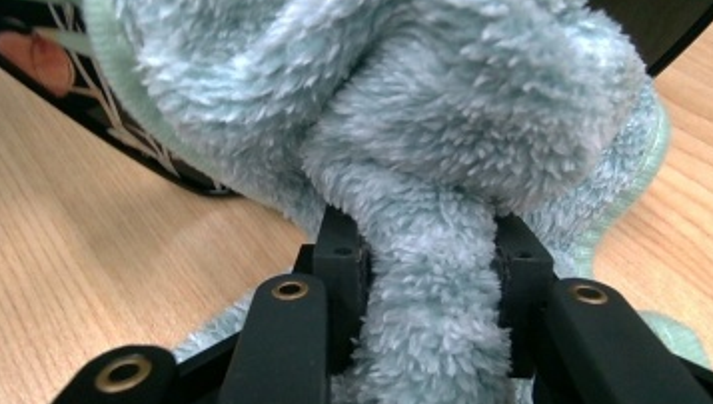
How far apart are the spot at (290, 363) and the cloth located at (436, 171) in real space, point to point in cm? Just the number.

4.4

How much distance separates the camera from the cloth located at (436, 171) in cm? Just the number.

8.3

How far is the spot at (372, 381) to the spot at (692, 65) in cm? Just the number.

18.0

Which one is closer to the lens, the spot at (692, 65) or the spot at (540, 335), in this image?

spot at (540, 335)

